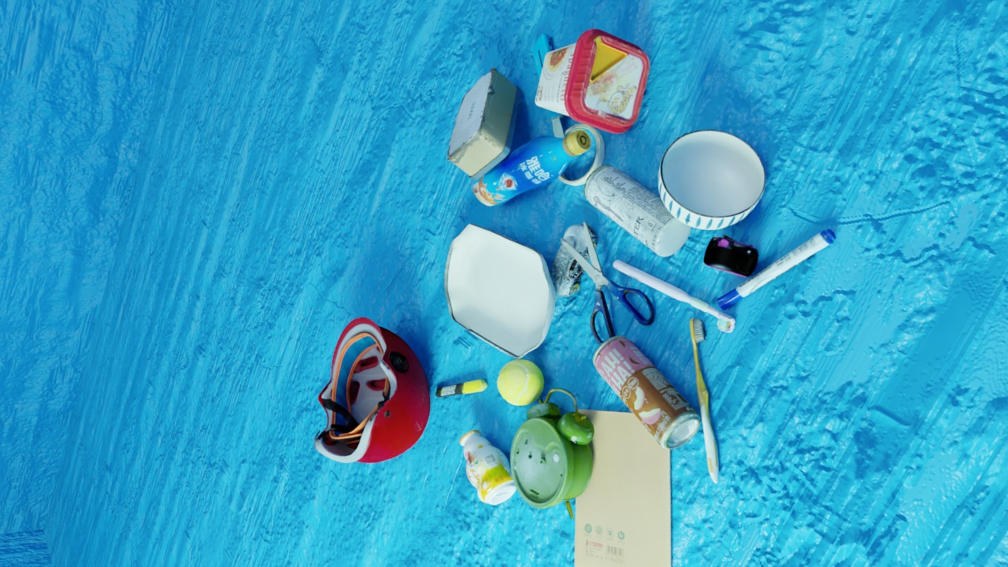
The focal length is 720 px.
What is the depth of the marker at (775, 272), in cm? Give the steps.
Edges: (719, 307), (833, 232)
Physical size parallel to the image plane ≈ 15.0 cm
Size in the image = √((833 - 719)² + (307 - 232)²) = 136 px
Depth = focal length × physical size / size in the image = 720 × 15.0 / 136 = 79.4 cm
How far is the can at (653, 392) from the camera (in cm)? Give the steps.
Edges: (602, 342), (688, 441)
Physical size parallel to the image plane ≈ 15.8 cm
Size in the image = √((688 - 602)² + (441 - 342)²) = 131 px
Depth = focal length × physical size / size in the image = 720 × 15.8 / 131 = 86.8 cm
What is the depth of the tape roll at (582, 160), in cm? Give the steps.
Edges: (580, 123), (580, 186)
Physical size parallel to the image plane ≈ 8.8 cm
Size in the image = 186 - 123 = 63 px
Depth = focal length × physical size / size in the image = 720 × 8.8 / 63 = 100.6 cm
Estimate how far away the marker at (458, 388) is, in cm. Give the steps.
Edges: (435, 393), (487, 384)
Physical size parallel to the image plane ≈ 8.4 cm
Size in the image = √((487 - 435)² + (393 - 384)²) = 53 px
Depth = focal length × physical size / size in the image = 720 × 8.4 / 53 = 114.1 cm
